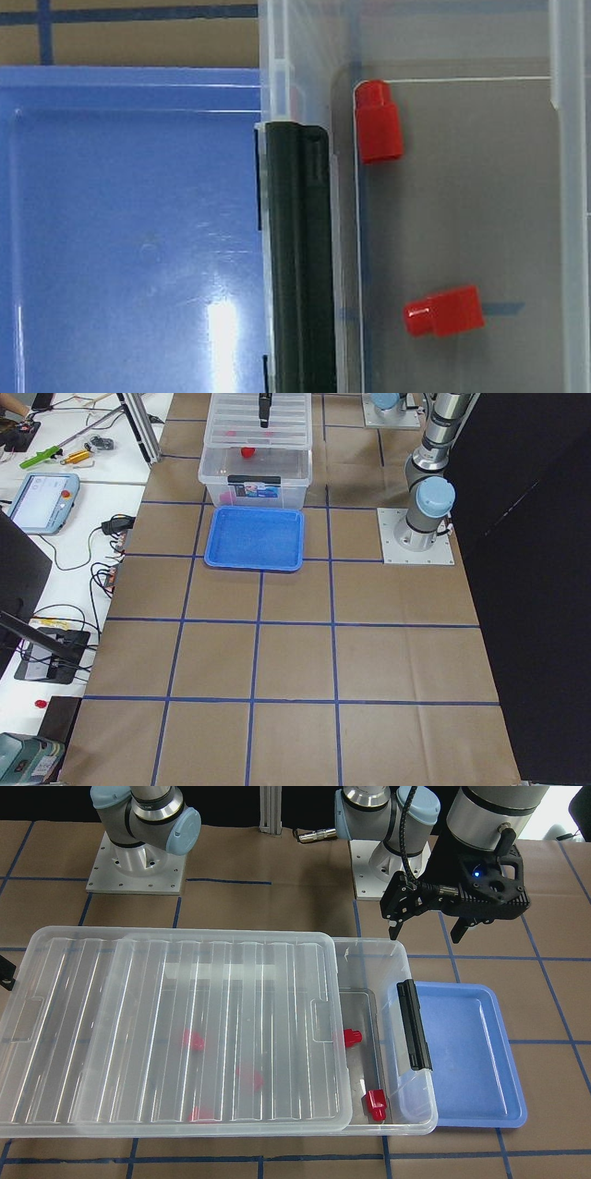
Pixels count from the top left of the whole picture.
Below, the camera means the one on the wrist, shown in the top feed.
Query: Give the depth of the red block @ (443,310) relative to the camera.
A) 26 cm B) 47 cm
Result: B) 47 cm
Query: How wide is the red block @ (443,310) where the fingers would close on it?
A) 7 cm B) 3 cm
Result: B) 3 cm
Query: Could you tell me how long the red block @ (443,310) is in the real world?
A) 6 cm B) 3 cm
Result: A) 6 cm
